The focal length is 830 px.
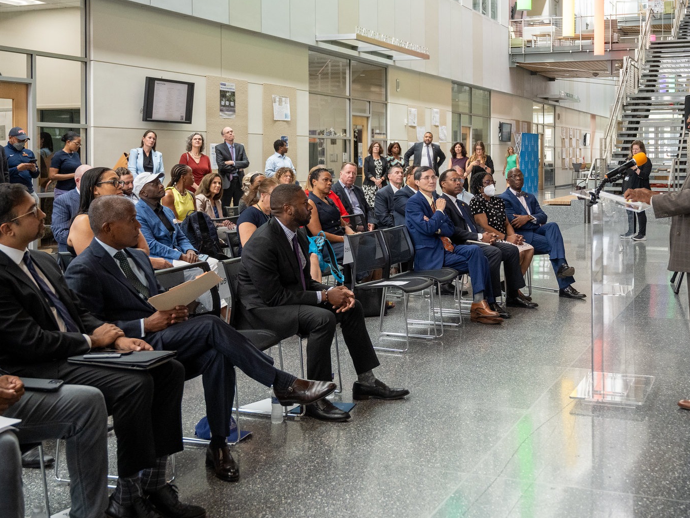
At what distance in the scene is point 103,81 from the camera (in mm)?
11941

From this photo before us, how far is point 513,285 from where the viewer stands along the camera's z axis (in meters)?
8.34

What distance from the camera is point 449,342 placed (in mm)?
6826

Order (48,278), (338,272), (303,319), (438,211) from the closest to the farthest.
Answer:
(48,278) → (303,319) → (338,272) → (438,211)

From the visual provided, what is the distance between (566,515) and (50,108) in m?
9.84

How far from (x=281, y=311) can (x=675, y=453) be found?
2.32 meters

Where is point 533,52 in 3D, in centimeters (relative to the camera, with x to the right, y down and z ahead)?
(650, -710, 2823)

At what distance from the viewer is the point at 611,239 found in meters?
5.52

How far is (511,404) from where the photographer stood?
16.2 feet

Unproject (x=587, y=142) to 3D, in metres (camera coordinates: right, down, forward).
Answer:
(12.27, -5.89, 41.34)

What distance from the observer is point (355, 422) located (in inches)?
186

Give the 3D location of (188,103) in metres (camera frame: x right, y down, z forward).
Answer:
(-2.46, -2.46, 13.33)

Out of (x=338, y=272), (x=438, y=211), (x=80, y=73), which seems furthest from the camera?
(x=80, y=73)

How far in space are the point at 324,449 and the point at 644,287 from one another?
6.34 meters

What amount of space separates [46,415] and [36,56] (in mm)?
9235

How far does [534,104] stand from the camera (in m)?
31.8

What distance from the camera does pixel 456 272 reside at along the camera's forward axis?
7.61 m

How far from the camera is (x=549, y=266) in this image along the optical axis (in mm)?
12150

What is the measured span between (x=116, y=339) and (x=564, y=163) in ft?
116

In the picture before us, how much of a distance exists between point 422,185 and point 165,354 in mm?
4831

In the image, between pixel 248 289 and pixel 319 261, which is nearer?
pixel 248 289

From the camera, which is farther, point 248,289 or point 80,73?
point 80,73

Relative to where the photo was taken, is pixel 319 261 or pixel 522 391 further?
pixel 319 261
